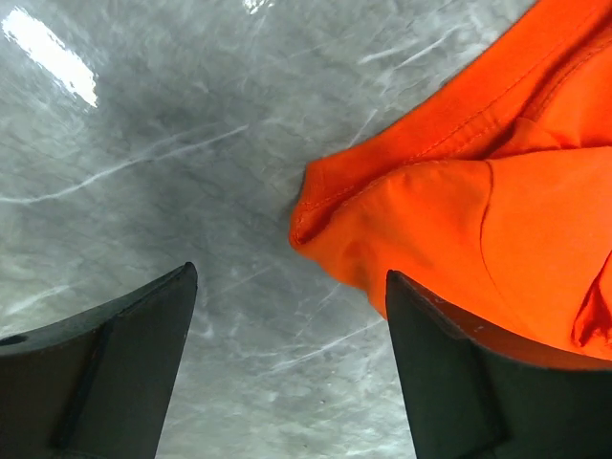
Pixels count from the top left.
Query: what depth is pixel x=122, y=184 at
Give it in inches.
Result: 5.5 in
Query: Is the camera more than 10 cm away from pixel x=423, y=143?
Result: yes
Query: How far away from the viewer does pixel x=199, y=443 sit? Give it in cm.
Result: 22.3 cm
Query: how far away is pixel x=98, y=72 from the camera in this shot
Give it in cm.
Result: 12.1 cm
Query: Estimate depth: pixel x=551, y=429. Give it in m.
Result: 0.054 m
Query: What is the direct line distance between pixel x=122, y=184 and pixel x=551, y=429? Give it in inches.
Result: 5.6 in
